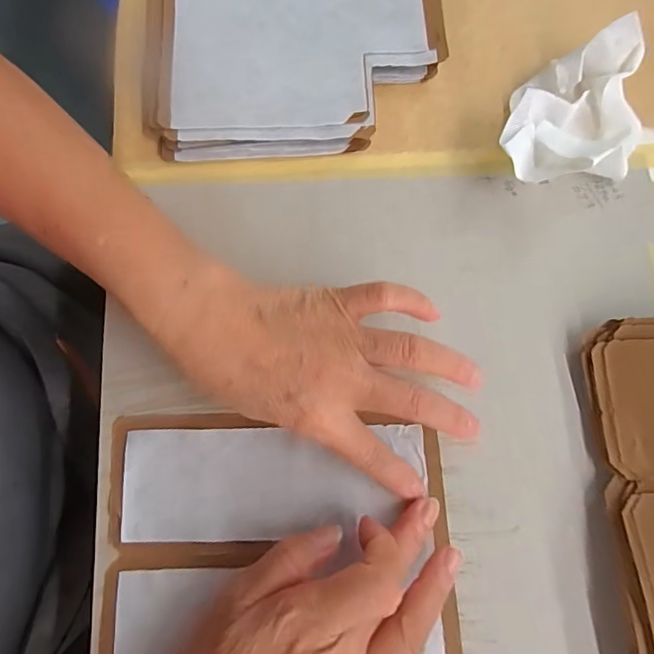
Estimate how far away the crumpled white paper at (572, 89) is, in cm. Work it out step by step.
Endpoints: (619, 18), (619, 182)
Real span ≈ 10.8 cm
Span in pixels = 182 − 18 = 164 px
Focal length ≈ 480 px
Depth = focal length × real span / span in pixels = 480 × 10.8 / 164 = 31.6 cm
